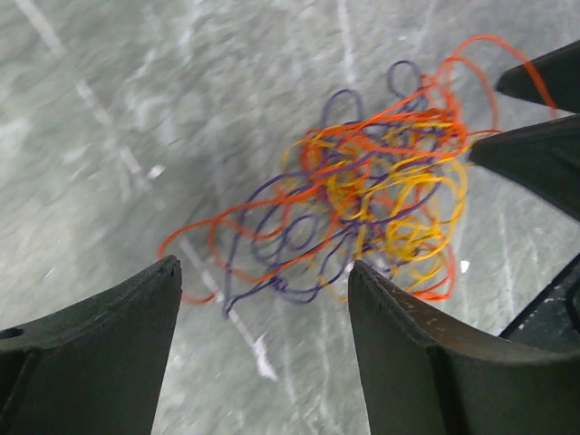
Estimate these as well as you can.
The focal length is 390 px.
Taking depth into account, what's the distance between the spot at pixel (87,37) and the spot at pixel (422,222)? 24.9 cm.
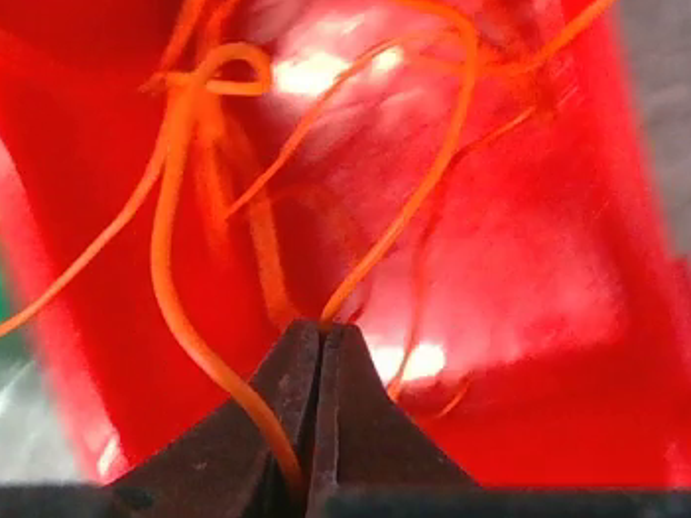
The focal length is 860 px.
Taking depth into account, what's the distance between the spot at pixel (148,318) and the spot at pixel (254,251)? 4.5 cm.
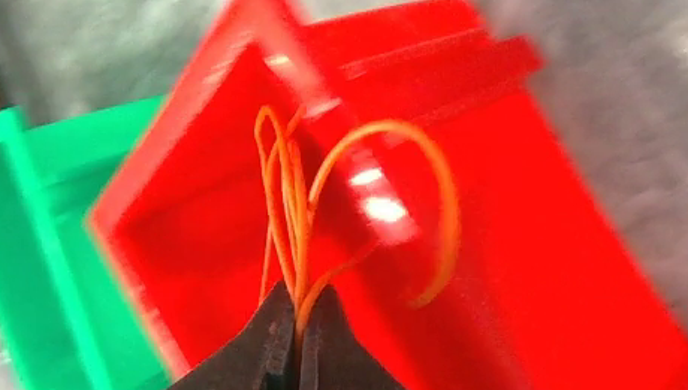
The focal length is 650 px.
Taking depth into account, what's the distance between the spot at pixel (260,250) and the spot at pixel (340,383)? 14.6 cm.
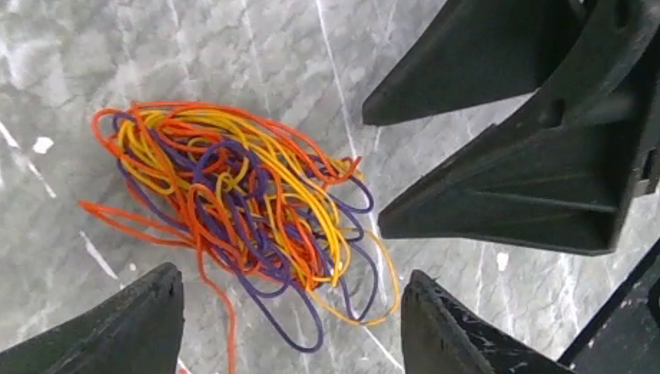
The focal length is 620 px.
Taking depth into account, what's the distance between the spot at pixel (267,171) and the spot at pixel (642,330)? 29.3 cm.
